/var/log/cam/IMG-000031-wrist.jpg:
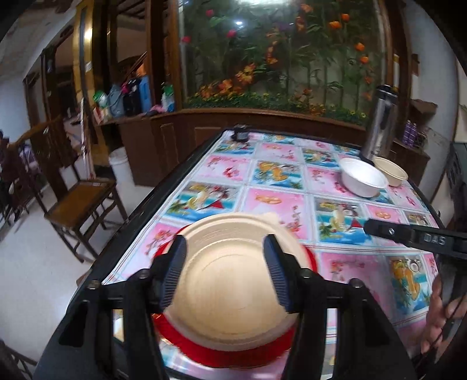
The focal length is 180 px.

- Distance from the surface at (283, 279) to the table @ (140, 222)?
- 0.31 m
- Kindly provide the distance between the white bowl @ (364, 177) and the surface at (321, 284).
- 0.49 m
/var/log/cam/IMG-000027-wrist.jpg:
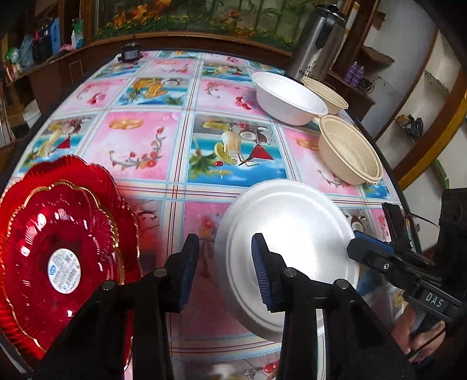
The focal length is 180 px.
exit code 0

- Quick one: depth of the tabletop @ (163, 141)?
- 0.22 m
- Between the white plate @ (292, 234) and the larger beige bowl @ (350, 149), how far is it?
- 0.27 m
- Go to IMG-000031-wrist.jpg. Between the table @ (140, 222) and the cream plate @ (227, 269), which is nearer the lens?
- the cream plate
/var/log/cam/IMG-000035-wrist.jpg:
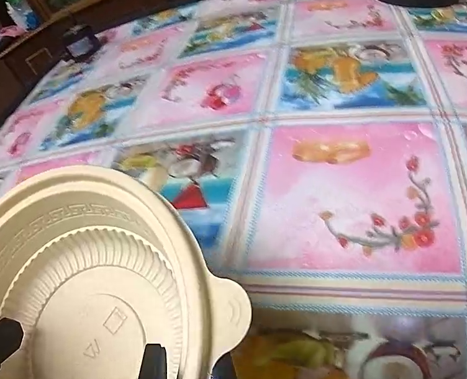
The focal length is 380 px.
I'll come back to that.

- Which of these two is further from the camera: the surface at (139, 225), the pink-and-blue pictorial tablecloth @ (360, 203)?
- the pink-and-blue pictorial tablecloth @ (360, 203)
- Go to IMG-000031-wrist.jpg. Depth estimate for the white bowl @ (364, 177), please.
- 0.39 m
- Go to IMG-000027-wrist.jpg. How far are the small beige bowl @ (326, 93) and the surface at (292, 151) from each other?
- 0.35 m
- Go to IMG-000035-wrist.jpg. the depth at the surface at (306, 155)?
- 0.27 m
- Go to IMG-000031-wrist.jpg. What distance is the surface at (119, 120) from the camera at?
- 1.39 m
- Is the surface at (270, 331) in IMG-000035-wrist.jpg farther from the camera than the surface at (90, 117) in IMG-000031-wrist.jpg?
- nope
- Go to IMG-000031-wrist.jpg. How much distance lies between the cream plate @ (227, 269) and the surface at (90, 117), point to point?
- 2.24 m
